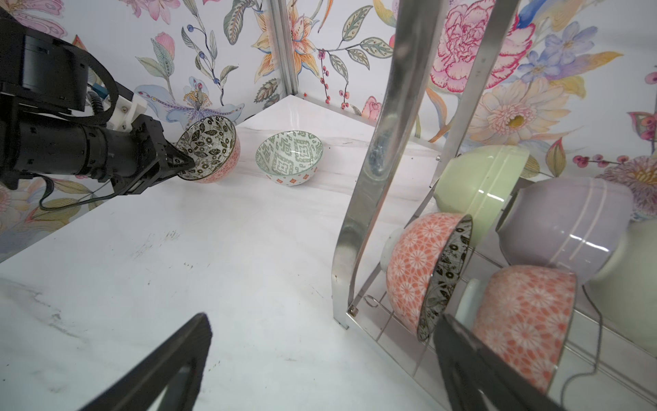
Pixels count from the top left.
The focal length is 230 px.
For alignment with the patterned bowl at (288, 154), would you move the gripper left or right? left
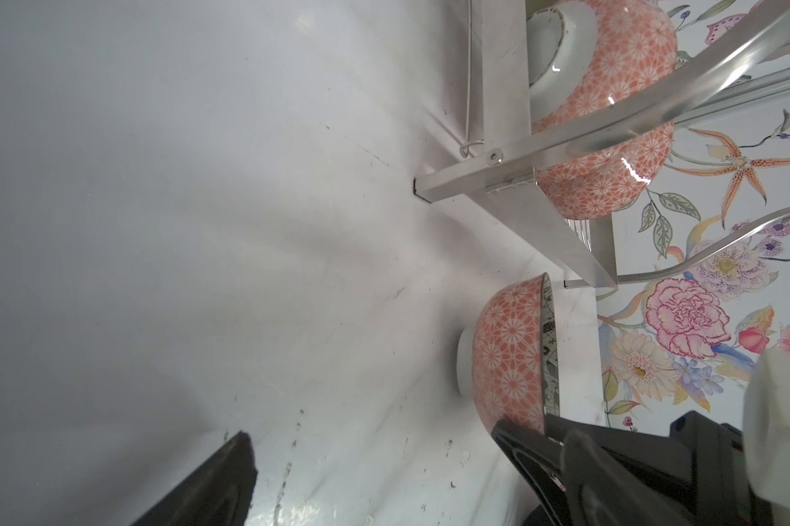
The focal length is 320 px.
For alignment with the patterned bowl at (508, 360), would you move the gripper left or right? right
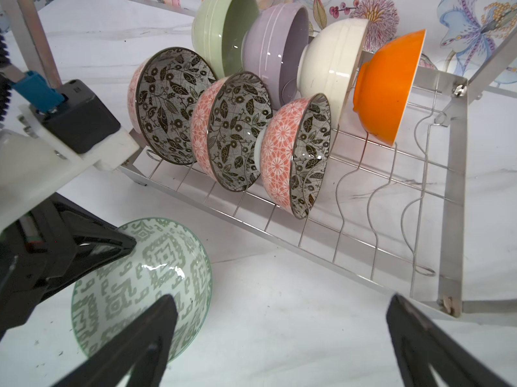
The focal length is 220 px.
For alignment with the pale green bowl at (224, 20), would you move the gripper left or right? left
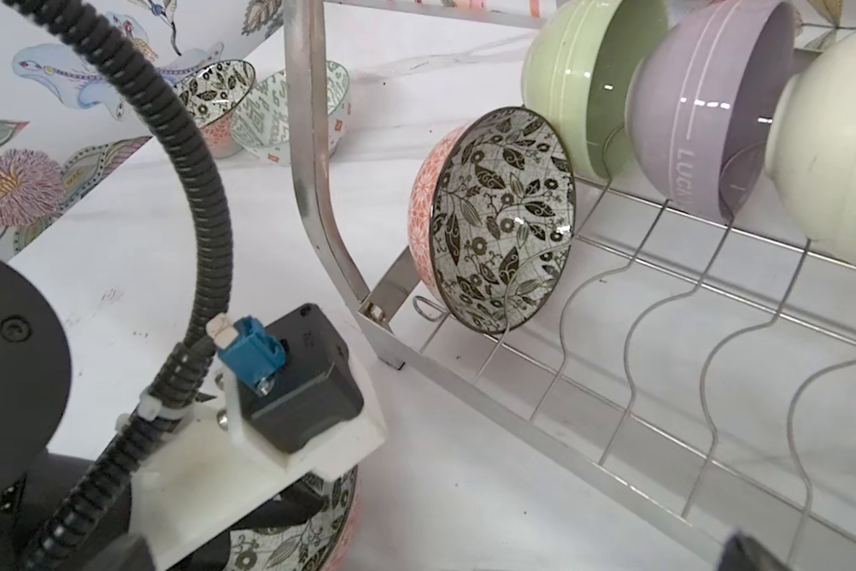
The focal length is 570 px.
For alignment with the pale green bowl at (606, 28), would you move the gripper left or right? right
